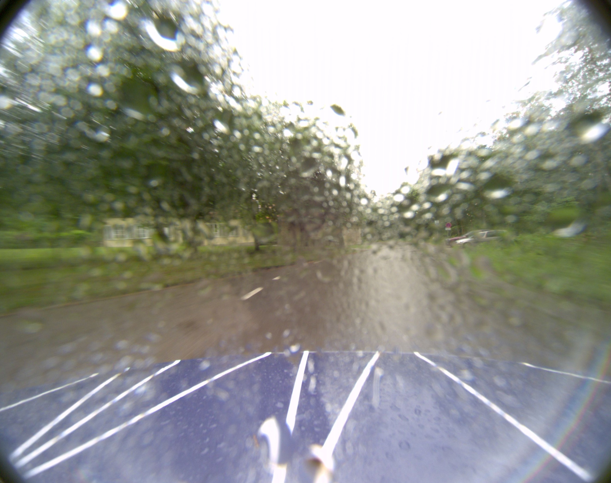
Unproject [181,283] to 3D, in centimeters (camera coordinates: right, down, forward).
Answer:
(-513, 163, 876)

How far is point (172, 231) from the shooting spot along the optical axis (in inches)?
1100

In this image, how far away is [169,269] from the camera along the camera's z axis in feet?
31.5

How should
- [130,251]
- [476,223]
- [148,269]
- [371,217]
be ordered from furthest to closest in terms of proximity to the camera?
[371,217]
[476,223]
[130,251]
[148,269]

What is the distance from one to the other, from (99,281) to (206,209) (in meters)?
12.6

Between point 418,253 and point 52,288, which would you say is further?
point 418,253

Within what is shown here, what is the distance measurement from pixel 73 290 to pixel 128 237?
78.2 feet

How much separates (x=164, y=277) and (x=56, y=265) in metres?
7.55

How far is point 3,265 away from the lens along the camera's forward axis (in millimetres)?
10995

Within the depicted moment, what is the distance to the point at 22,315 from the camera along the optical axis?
5.59m

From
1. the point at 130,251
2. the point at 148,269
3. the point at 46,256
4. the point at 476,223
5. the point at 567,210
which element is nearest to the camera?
the point at 148,269

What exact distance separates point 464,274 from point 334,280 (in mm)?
5875

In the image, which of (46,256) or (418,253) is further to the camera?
(418,253)

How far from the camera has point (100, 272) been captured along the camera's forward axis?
855cm

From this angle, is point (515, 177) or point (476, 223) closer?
point (515, 177)

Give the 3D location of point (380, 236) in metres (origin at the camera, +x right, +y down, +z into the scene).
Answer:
(26.57, -2.52, 77.45)

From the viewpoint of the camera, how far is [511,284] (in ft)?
25.8

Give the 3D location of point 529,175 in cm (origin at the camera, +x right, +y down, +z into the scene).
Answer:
(2829, -868, 2731)

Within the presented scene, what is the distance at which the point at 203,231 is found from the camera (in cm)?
2924

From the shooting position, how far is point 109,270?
913cm

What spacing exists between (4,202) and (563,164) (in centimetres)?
5125

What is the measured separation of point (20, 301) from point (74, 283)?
1242mm

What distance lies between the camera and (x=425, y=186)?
111 ft
